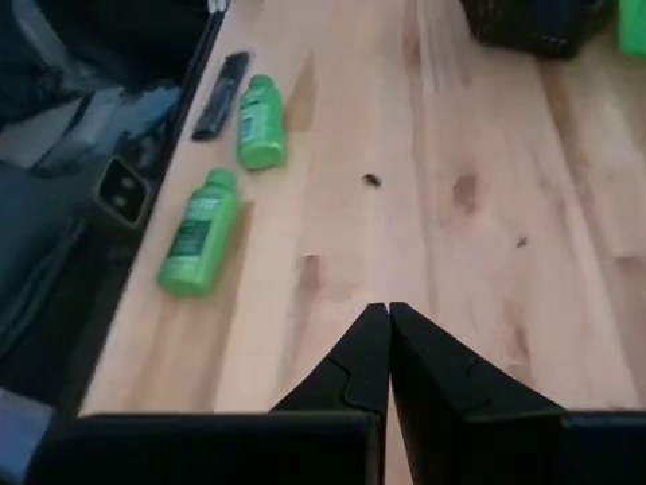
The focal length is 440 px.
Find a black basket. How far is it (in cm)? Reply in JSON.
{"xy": [545, 27], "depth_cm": 32.3}
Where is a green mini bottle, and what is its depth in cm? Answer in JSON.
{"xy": [198, 249], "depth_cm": 29.5}
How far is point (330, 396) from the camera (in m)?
0.062
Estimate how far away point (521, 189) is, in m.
0.284
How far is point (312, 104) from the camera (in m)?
0.388
